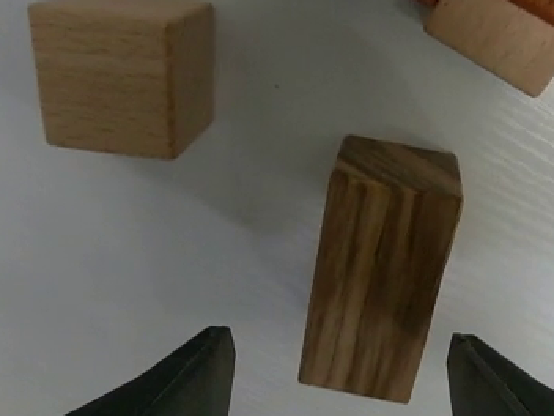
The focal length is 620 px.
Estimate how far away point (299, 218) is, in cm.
17.0
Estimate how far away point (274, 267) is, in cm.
17.8
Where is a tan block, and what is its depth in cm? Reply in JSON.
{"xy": [501, 35], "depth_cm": 12.9}
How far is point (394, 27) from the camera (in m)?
0.144
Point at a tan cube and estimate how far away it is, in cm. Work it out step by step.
Location: (120, 74)
Endpoints: (36, 74), (214, 74)
Size in the image = 214 - 36 = 178 px
Real size ≈ 3.9 cm
Distance = focal length × real size / size in the image = 620 × 3.9 / 178 = 13.6 cm
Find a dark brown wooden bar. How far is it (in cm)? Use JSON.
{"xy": [381, 263], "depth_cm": 14.1}
